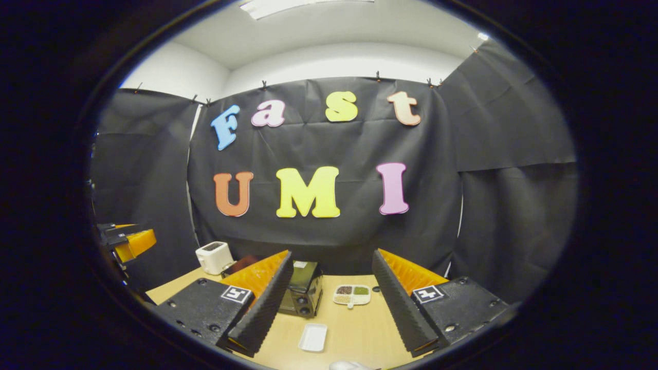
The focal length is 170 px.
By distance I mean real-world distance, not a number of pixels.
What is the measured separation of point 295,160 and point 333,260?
26.12 inches

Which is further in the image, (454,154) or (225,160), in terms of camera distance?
(225,160)

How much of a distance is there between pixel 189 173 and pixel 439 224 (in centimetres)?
173.2

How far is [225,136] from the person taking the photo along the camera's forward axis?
88.4 centimetres

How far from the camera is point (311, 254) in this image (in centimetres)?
84.5

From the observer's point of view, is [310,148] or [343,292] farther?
[310,148]

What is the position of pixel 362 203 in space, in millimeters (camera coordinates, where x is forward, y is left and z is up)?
(834, -158, -87)

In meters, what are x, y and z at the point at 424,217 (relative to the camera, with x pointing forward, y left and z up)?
(0.797, -0.516, -0.181)

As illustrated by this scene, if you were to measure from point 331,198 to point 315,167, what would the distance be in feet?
0.67

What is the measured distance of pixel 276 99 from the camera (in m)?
0.88

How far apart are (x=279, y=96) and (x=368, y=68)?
68.4 cm

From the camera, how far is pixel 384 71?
0.87 meters

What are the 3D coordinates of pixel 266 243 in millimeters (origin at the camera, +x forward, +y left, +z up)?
(867, 378, -362)

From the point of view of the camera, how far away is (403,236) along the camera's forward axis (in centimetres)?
80.6

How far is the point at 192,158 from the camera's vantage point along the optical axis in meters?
0.91

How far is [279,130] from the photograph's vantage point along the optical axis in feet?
2.90

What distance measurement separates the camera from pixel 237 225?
888 millimetres

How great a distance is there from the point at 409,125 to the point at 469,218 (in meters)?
0.70

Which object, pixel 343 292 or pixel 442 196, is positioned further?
pixel 442 196

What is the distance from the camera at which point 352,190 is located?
2.777 feet

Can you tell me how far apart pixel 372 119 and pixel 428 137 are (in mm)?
349
